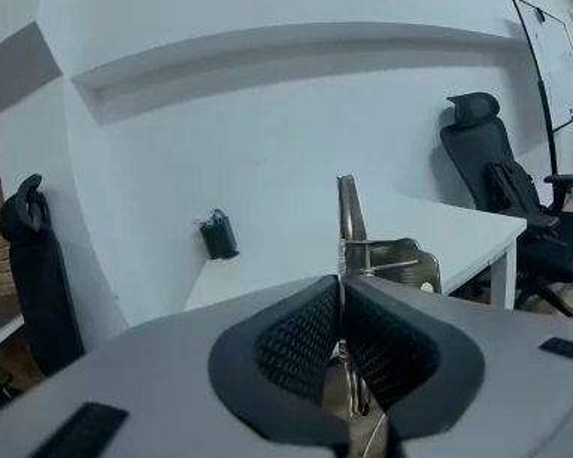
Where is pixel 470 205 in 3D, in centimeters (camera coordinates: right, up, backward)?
(111.4, 8.9, -109.9)

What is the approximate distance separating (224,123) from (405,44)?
1.014 meters

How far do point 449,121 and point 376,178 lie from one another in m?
0.601

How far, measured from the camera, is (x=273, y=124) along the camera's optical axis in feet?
2.804

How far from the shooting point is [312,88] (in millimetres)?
830

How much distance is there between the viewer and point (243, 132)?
0.849 meters

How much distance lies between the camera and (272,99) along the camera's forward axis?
0.826 meters

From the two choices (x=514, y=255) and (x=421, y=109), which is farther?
(x=421, y=109)

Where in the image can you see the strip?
[346,218]

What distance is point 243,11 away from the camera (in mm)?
577

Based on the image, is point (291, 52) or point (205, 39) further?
point (291, 52)

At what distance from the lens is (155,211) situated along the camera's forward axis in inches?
34.88

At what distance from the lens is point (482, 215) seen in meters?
0.493

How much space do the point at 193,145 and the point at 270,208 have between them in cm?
39.6

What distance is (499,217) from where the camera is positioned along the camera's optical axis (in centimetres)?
44.7

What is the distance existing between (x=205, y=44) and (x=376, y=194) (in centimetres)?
96.2

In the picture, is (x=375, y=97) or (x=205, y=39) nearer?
(x=205, y=39)

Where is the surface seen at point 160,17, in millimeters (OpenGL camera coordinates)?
(-501, 694, -551)
